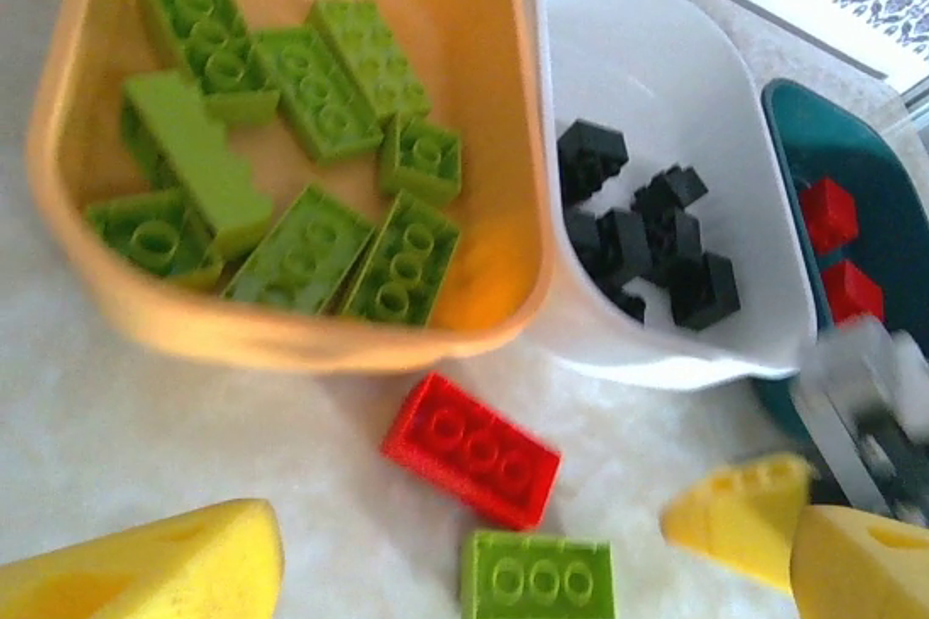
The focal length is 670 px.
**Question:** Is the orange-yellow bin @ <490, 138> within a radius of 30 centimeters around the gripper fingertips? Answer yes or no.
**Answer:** Yes

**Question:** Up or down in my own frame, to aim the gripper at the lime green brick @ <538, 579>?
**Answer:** down

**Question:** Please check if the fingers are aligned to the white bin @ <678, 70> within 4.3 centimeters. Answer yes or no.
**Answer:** No

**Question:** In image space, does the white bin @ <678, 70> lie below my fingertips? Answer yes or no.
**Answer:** No

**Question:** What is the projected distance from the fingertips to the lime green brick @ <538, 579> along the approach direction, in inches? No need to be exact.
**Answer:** 4

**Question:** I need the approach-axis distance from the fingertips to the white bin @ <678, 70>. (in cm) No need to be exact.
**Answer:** 38

